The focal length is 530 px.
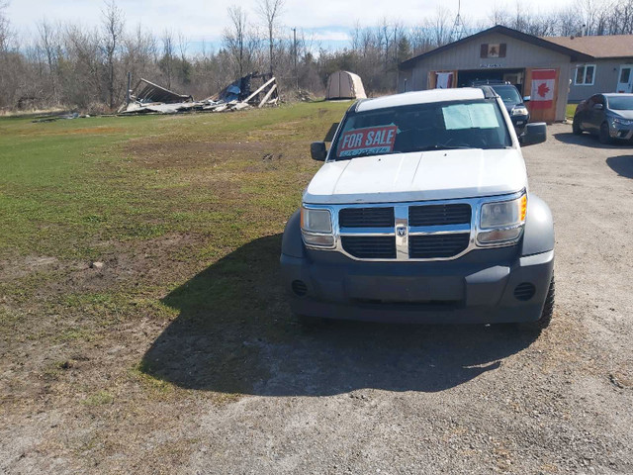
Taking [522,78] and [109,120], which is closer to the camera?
[522,78]

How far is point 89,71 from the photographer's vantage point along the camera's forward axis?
47094 millimetres

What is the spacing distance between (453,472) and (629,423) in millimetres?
1148

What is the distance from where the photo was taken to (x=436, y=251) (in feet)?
12.2

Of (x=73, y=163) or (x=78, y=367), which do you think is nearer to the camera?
(x=78, y=367)

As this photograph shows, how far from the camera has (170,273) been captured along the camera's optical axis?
5938 mm

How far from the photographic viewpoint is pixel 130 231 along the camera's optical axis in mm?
7684

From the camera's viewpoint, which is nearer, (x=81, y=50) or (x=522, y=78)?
(x=522, y=78)

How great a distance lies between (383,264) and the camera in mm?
3801

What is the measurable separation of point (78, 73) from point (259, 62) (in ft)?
71.0

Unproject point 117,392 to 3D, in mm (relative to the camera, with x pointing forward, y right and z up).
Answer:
(3641, -1377, -1070)

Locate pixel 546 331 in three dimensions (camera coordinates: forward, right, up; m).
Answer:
(4.23, 1.85, -0.75)

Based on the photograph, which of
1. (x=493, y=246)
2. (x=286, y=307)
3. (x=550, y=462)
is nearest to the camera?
(x=550, y=462)

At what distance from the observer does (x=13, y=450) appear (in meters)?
3.05

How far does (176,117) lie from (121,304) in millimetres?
30105

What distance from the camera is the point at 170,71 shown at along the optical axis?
217ft

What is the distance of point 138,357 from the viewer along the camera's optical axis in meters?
4.12

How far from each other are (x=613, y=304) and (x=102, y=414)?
422 cm

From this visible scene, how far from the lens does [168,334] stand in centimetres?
450

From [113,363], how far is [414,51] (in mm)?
81397

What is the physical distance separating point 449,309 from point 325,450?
4.40 ft

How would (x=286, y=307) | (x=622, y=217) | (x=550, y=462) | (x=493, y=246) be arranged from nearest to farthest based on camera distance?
(x=550, y=462) < (x=493, y=246) < (x=286, y=307) < (x=622, y=217)

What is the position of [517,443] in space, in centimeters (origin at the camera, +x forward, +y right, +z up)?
(293, 112, -115)
